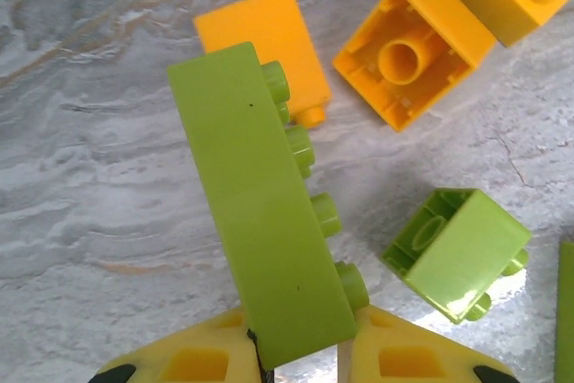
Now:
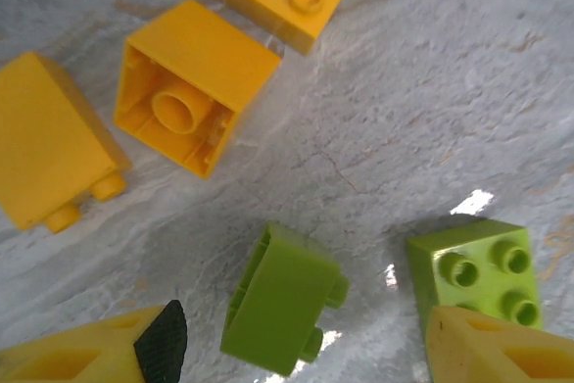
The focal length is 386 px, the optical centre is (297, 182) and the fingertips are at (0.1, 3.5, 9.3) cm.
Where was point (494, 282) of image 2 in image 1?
out of view
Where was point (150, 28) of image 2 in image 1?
out of view
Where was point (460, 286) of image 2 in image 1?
out of view
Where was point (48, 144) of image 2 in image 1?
[281, 64]
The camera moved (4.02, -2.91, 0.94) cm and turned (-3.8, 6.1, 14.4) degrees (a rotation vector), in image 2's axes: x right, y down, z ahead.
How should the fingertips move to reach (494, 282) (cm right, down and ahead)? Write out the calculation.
Same point in image 1: out of view, so can't triangulate
Estimated depth ≈ 11.4 cm
Right of the camera = (x - centre x) * depth / focal length = (494 - 297) * 11.4 / 386 = 5.8 cm
Down from the camera = (y - centre y) * depth / focal length = (282 - 182) * 11.4 / 386 = 3.0 cm
Offset = (right, down, depth) - fingertips = (5.8, 3.0, 11.4) - (0.1, 3.5, 9.3) = (5.7, -0.5, 2.1) cm
Between the fingers? no
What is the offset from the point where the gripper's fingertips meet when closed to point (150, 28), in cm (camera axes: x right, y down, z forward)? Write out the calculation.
Same point in image 1: out of view, so can't triangulate
Estimated depth ≈ 9.2 cm
Right of the camera = (x - centre x) * depth / focal length = (150 - 297) * 9.2 / 386 = -3.5 cm
Down from the camera = (y - centre y) * depth / focal length = (28 - 182) * 9.2 / 386 = -3.7 cm
Offset = (right, down, depth) - fingertips = (-3.5, -3.7, 9.2) - (0.1, 3.5, 9.3) = (-3.6, -7.2, -0.1) cm
Between the fingers? no
